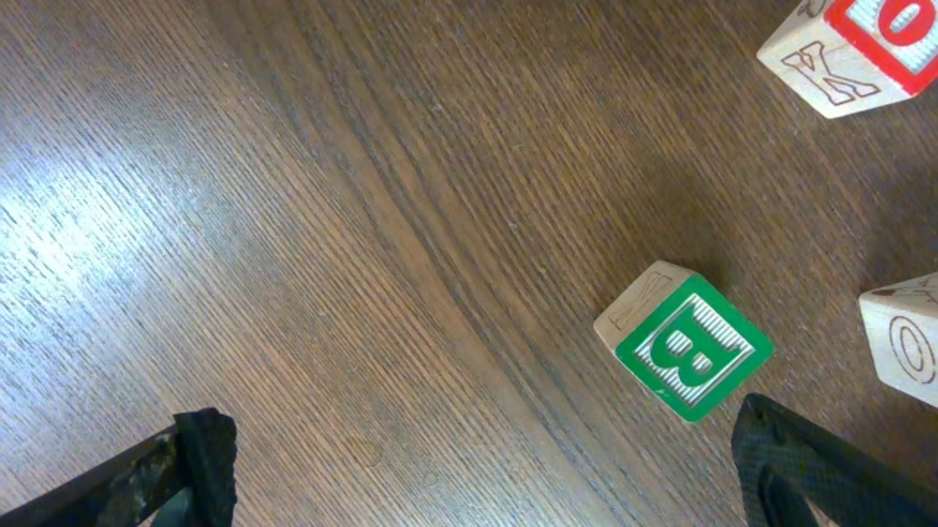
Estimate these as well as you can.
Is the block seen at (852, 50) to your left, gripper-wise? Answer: No
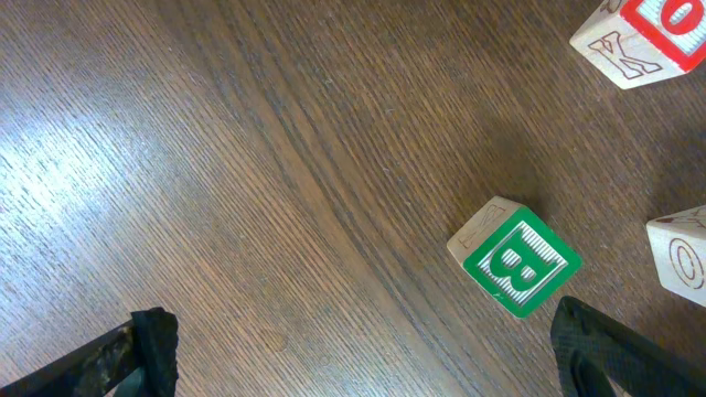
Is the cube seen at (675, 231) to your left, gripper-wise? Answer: No
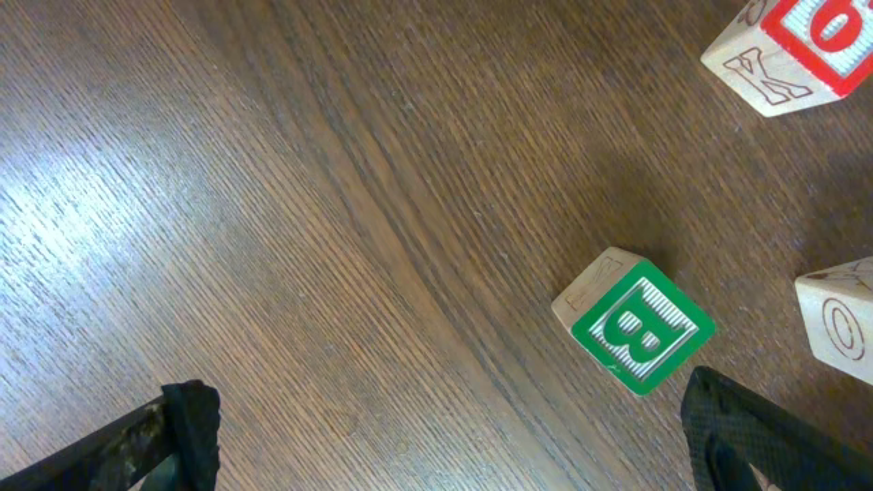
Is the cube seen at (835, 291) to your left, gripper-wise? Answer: No
